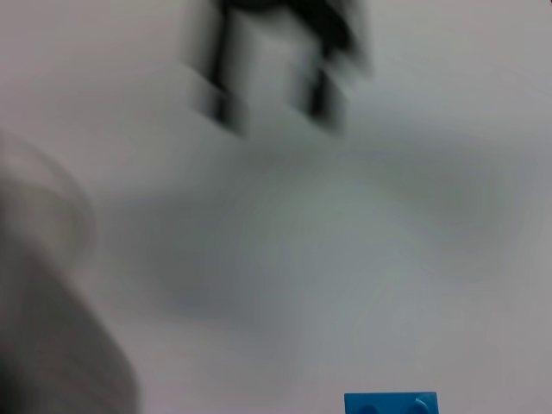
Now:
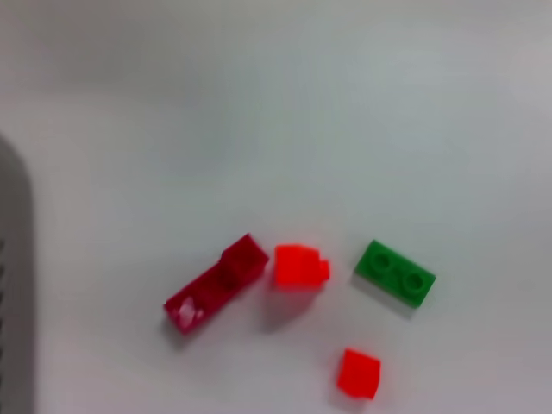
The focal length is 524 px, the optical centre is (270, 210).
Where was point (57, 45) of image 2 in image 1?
[165, 279]
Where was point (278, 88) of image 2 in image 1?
[322, 325]
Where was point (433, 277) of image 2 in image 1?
out of view
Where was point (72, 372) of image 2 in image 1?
out of view
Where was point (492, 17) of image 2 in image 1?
[479, 288]
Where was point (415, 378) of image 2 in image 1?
out of view
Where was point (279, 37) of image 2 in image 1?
[325, 287]
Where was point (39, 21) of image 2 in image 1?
[154, 260]
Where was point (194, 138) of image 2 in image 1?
[258, 358]
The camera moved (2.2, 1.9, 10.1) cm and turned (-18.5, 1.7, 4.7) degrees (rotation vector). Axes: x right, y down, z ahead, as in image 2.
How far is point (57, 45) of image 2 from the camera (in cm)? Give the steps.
In image 1: (165, 279)
Lens distortion: small
With the camera's turn undone = (165, 279) rotated by (18.5, -1.7, -4.7) degrees = (147, 117)
Parallax in x = 147 - 57 = 90 px
Pixels from centre = 147 - 270 = -123 px
Depth = (focal length * move right - pixels from centre * move ahead) / parallax = (524 * 2.2 - (-123) * 10.1) / 90 = (1152.8 - (-1242.3)) / 90 = 2395.1 / 90 = 26.6 cm
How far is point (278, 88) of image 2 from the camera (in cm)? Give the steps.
In image 1: (322, 325)
Lens distortion: small
With the camera's turn undone = (322, 325) rotated by (18.5, -1.7, -4.7) degrees = (308, 150)
Parallax in y = 150 - 88 = 62 px
Pixels from centre = 150 - 210 = -60 px
Depth = (focal length * move down - pixels from centre * move ahead) / parallax = (524 * 1.9 - (-60) * 10.1) / 62 = (995.6 - (-606)) / 62 = 1601.6 / 62 = 25.8 cm
